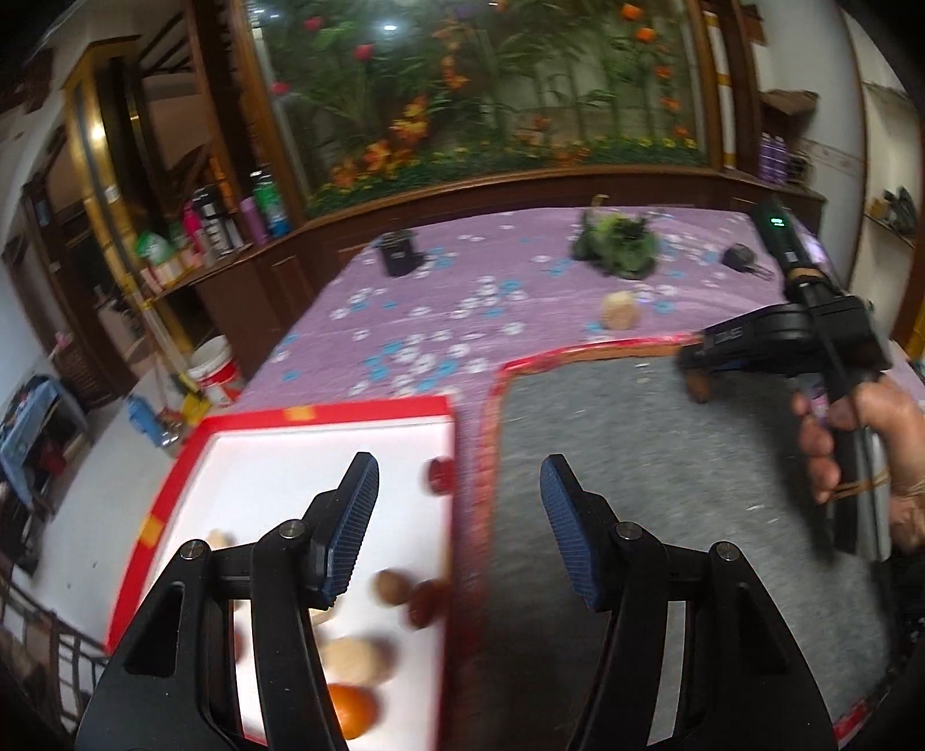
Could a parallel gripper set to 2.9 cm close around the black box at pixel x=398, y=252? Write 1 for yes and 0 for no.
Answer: 0
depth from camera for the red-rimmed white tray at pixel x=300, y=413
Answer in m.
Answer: The red-rimmed white tray at pixel x=300, y=413 appears at a camera distance of 0.289 m.
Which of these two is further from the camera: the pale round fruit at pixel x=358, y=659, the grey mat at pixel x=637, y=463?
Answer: In terms of distance to the camera, between the pale round fruit at pixel x=358, y=659 and the grey mat at pixel x=637, y=463 the larger belongs to the grey mat.
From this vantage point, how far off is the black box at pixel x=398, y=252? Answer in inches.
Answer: The depth of the black box at pixel x=398, y=252 is 20.8 in.
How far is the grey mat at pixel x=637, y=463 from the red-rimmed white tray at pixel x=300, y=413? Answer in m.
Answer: In the real scene, the grey mat at pixel x=637, y=463 and the red-rimmed white tray at pixel x=300, y=413 are separated by 0.270 m, point to point.
